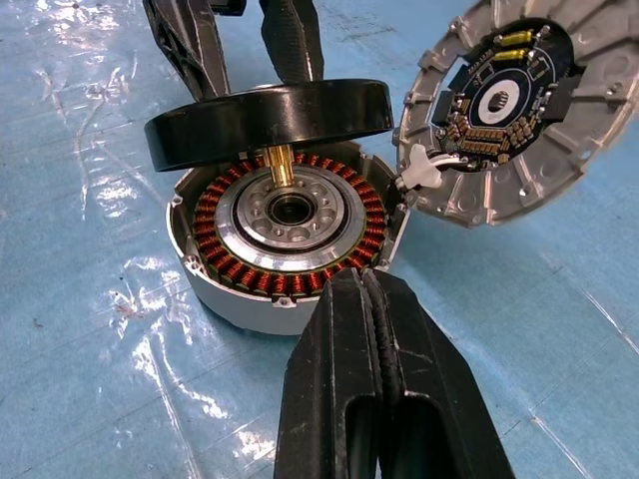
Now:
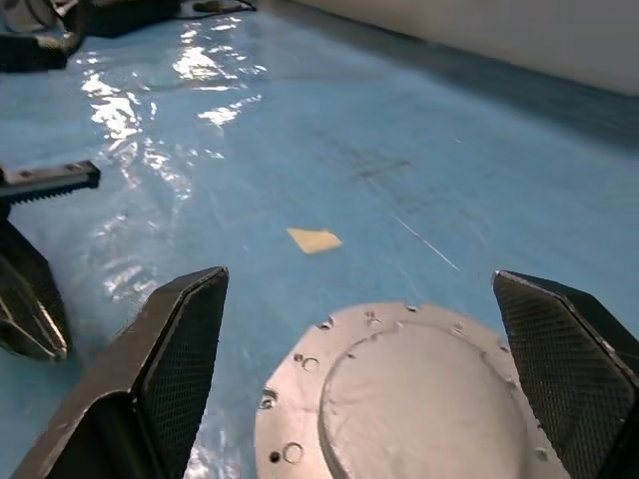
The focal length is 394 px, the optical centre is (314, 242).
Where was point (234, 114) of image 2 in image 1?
out of view
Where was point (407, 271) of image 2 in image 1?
hidden
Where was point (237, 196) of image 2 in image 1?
hidden
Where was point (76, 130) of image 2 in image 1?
out of view
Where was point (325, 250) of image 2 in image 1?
hidden
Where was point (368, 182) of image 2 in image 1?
[356, 42]
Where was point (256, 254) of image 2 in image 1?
hidden
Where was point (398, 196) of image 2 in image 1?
[383, 55]
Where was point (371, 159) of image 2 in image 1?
[359, 23]
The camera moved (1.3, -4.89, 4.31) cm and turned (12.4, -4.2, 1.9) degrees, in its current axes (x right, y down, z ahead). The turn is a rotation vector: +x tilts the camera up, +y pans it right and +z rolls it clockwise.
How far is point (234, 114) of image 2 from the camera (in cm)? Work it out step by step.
Same point in image 1: out of view, so can't triangulate
Depth by eye: about 42.6 cm
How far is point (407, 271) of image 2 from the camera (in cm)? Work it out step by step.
Same point in image 1: hidden, so can't triangulate
Depth by eye: about 23.2 cm
